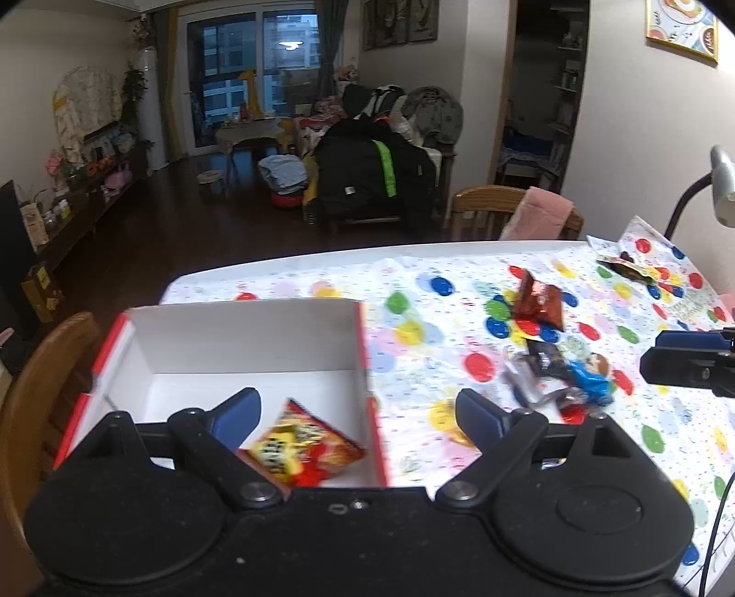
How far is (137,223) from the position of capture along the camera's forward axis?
238.9 centimetres

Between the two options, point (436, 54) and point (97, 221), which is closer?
point (436, 54)

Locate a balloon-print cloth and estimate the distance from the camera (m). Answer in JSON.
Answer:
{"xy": [414, 285], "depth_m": 0.557}

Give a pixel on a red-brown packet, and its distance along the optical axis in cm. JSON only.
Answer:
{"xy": [540, 301], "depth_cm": 47.8}

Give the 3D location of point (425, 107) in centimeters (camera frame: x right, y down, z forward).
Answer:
(40.0, -128.2, 183.3)

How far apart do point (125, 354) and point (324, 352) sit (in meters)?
0.236

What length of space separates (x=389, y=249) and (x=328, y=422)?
0.388 m

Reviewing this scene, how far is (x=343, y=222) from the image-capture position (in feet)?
6.645

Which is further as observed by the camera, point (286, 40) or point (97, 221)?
point (286, 40)

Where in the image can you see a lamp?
(721, 179)

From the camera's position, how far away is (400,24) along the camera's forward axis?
2.233m

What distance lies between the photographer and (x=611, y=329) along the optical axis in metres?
0.487

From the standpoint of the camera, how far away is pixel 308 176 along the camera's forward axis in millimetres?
2335

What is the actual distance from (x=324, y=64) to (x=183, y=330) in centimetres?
468.6

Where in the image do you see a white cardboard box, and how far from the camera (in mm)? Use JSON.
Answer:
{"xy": [239, 340], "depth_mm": 373}

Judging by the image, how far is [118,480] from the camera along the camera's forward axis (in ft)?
0.166

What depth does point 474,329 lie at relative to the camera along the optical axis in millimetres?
480

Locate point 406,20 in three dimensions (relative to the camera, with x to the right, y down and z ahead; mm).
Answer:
(392, -2498, 2113)

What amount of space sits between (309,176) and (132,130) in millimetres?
2786

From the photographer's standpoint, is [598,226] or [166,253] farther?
[166,253]

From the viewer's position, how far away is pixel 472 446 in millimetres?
336
